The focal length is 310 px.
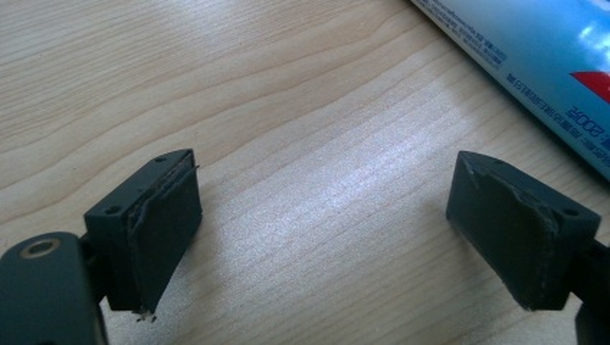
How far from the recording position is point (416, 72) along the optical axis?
13.1cm

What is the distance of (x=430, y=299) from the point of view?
0.096 m

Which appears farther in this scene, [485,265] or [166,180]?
[485,265]

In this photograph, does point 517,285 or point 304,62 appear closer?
point 517,285

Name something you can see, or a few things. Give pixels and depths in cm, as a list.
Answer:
- toothpaste [547, 65]: 10.4 cm

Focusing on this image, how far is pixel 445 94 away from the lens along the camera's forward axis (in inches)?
5.00

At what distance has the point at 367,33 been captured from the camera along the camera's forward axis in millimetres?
139

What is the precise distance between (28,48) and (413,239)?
6.78 inches

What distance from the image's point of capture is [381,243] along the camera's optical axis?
10.2 cm

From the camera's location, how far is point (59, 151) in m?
0.112

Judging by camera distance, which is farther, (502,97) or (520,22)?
(502,97)

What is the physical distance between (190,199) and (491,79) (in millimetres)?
128

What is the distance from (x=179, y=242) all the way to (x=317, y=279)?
0.043 meters

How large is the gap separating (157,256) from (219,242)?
1.16 inches

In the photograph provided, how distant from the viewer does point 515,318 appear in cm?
9.4

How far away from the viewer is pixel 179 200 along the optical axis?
83 mm

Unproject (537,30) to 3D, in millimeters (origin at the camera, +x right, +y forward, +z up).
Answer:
(78, 104, 48)

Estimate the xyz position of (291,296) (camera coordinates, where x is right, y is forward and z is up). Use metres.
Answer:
(-0.004, 0.095, -0.038)
